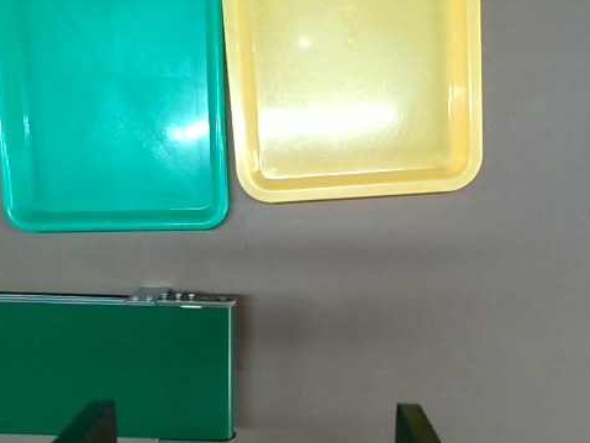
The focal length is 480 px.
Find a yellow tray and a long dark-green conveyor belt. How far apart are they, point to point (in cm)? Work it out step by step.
Yellow tray: pixel (351, 67), depth: about 52.4 cm
Long dark-green conveyor belt: pixel (56, 363), depth: about 50.4 cm
Difference across the image: about 45.0 cm
Depth difference = 52.4 - 50.4 = 2.0 cm
Straight-line distance = sqrt(difference across the image^2 + depth difference^2) = sqrt(45.0^2 + 2.0^2) = 45.0 cm
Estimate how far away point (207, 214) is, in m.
0.535
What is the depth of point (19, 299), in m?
0.505
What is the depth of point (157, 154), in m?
0.541
